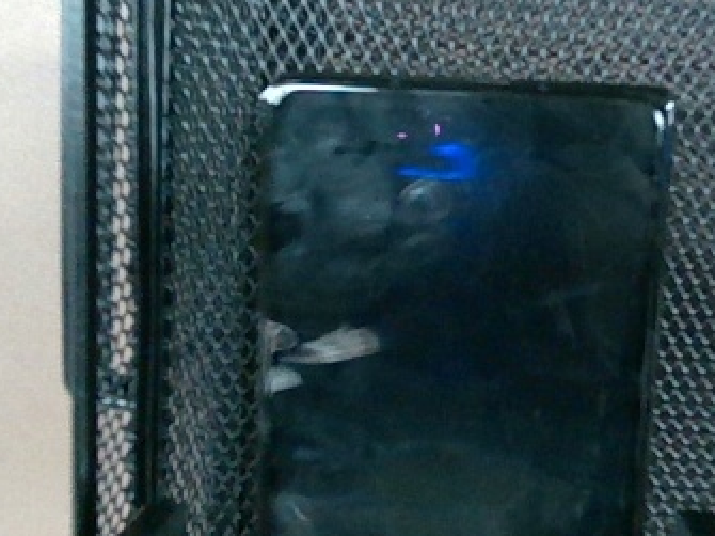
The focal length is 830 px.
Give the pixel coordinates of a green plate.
I can't answer that: there isn't a green plate in the photo.
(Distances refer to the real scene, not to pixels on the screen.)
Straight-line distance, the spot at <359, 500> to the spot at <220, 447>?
~0.052 m
